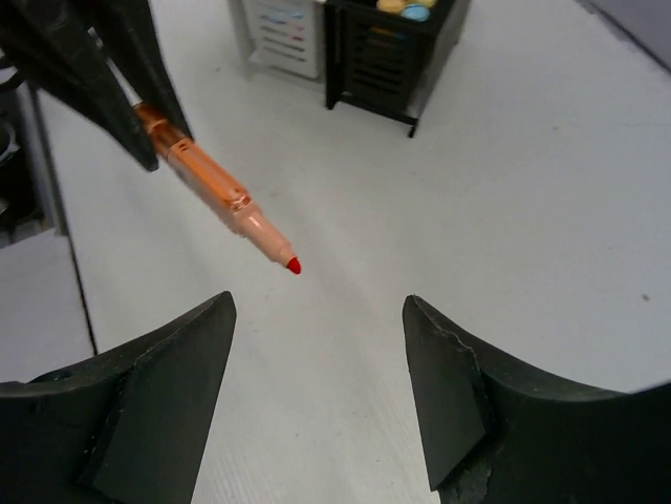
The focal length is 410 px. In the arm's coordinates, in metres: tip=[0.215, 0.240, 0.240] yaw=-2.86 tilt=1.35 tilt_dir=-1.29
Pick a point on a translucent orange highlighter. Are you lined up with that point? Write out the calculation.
Translucent orange highlighter: at (229, 200)
Spot straight below the gripper: (325, 395)
Offset right in the picture: about -0.036 m
Offset up in the picture: about 0.041 m
Picture right, in the arm's axes = (cos(yaw), sin(yaw)) = (cos(-2.86), sin(-2.86)) = (-0.961, -0.278)
Picture up, in the arm's axes = (-sin(yaw), cos(yaw)) = (0.278, -0.961)
Move = offset right * picture right + offset up * picture up = -0.036 * (-0.961, -0.278) + 0.041 * (0.278, -0.961) = (0.046, -0.029) m
New position = tip + move = (0.215, 0.240) + (0.046, -0.029) = (0.261, 0.211) m
Length of the move = sqrt(0.046^2 + (-0.029)^2) = 0.054 m
Lined up (within 0.02 m)? 0.054 >= 0.02, so no
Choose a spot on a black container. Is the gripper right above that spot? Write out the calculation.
Black container: at (385, 58)
Spot straight below the gripper: (325, 395)
Offset right in the picture: about 0.054 m
Offset up in the picture: about 0.298 m
Picture right, in the arm's axes = (cos(yaw), sin(yaw)) = (cos(-2.86), sin(-2.86)) = (-0.961, -0.278)
Picture up, in the arm's axes = (-sin(yaw), cos(yaw)) = (0.278, -0.961)
Move = offset right * picture right + offset up * picture up = 0.054 * (-0.961, -0.278) + 0.298 * (0.278, -0.961) = (0.031, -0.301) m
New position = tip + move = (0.215, 0.240) + (0.031, -0.301) = (0.246, -0.061) m
Length of the move = sqrt(0.031^2 + (-0.301)^2) = 0.303 m
Lined up (within 0.02 m)? 0.303 >= 0.02, so no
